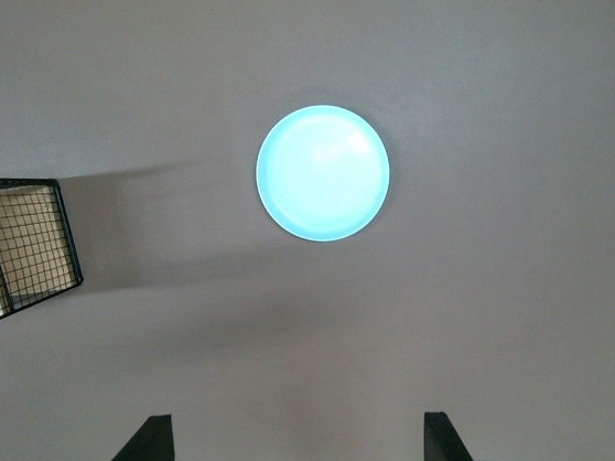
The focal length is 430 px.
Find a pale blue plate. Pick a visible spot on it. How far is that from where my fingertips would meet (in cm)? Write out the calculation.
Where the fingertips would meet: at (298, 421), depth ≈ 16.4 cm
Pale blue plate: at (322, 168), depth ≈ 60.8 cm
Forward = object depth − fingertip depth = 60.8 − 16.4 = 44.4 cm
Right of the fingertips ≈ 0.5 cm
Down from the fingertips ≈ -19.9 cm
Straight-line distance = √(forward² + right² + down²) = √(44.4² + 0.5² + (-19.9)²) = 48.7 cm
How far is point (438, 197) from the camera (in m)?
0.616
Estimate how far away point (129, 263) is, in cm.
64.3
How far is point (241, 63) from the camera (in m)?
0.583
